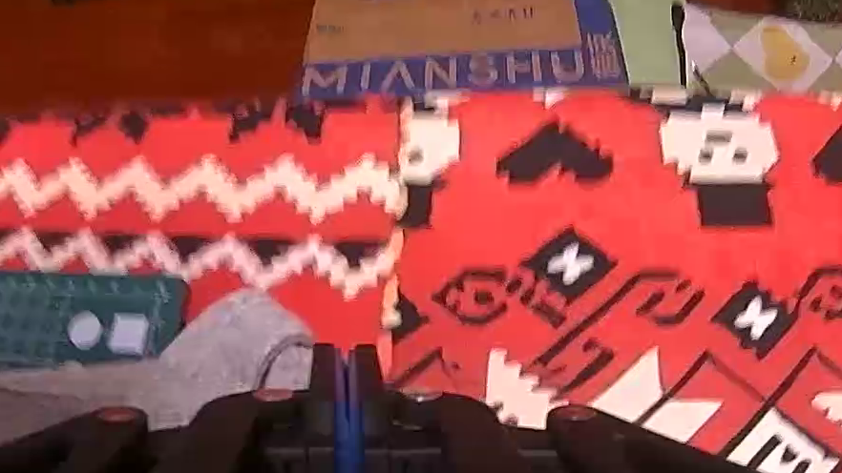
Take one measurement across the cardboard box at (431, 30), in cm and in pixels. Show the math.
Actual span ≈ 46.6 cm
Edges: (309, 36), (615, 22)
Span in the image = √((615 - 309)² + (36 - 22)²) = 306 px
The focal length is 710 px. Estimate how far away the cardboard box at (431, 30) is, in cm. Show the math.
Distance from the camera = focal length × actual span / span in the image = 710 × 46.6 / 306 = 108.1 cm
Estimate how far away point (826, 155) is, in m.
0.23
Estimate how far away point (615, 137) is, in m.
0.26
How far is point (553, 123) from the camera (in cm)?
26.9
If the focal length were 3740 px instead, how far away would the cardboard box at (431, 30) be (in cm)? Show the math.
Distance from the camera = focal length × actual span / span in the image = 3740 × 46.6 / 306 = 569.6 cm
